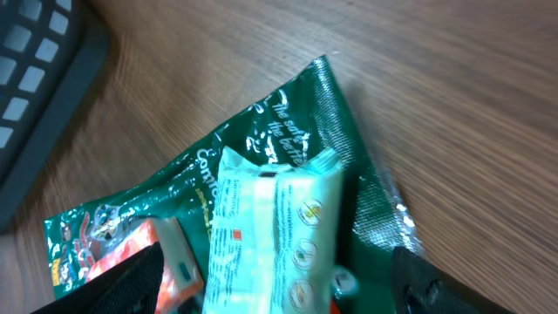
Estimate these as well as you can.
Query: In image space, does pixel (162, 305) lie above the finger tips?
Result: No.
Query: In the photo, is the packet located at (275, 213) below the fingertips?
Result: No.
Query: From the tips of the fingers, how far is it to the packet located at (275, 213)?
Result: 45 millimetres.
